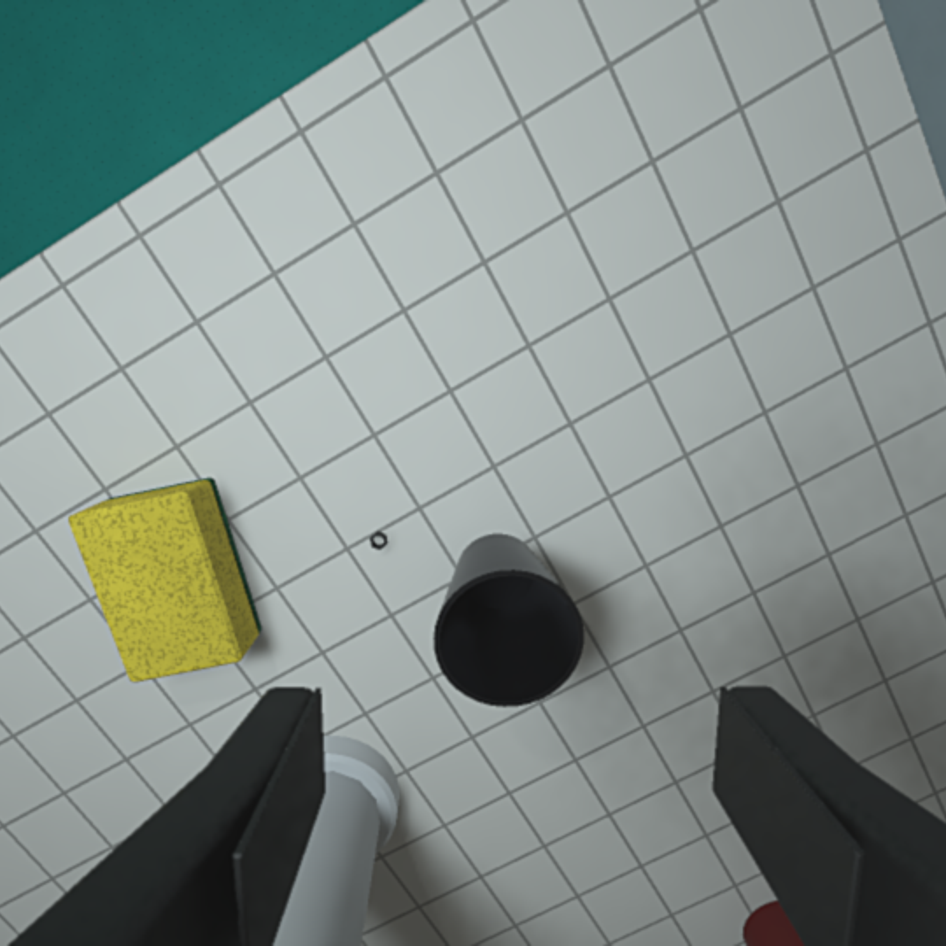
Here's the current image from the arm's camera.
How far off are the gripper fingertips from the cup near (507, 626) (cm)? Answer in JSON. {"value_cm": 23}
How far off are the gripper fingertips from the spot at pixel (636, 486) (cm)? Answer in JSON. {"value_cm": 26}
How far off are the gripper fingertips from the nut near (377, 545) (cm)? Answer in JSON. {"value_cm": 25}
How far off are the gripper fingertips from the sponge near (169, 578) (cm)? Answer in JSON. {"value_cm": 27}
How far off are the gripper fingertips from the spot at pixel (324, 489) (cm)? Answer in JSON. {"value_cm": 25}
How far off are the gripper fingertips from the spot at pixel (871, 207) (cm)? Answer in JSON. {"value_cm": 35}
